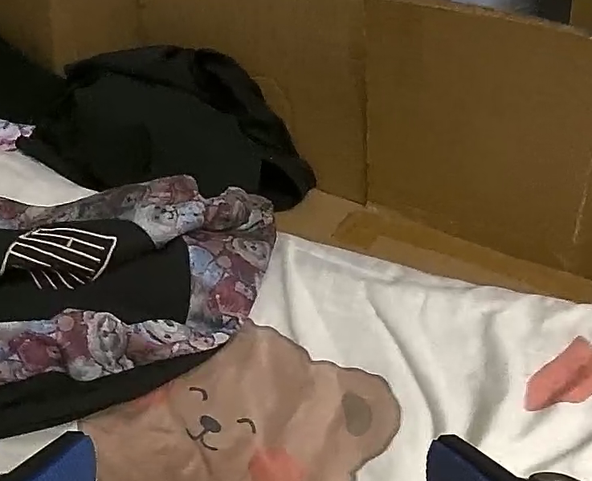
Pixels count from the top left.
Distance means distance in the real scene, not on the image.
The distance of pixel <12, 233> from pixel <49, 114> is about 10.5 inches.
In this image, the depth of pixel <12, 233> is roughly 17.0 inches.
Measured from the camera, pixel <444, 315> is 17.5 inches away.
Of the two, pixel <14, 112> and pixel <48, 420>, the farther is pixel <14, 112>.
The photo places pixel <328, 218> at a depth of 23.1 inches.
